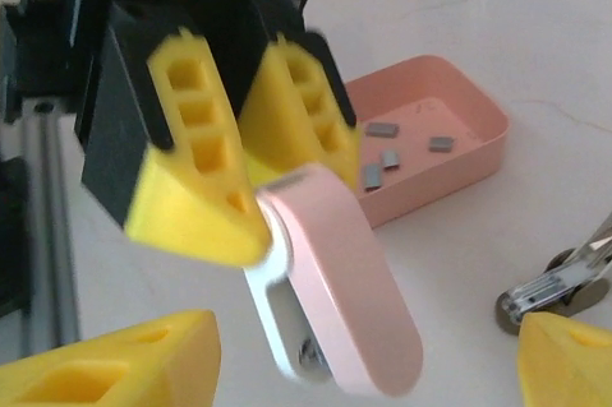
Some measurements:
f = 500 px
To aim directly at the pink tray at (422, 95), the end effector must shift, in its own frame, down.
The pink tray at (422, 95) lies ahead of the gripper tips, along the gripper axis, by 38 centimeters.
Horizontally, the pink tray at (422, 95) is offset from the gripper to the right.
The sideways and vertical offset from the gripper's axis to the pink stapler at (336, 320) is 1 centimeter to the left and 2 centimeters down.
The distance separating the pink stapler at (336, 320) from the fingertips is 3 centimeters.
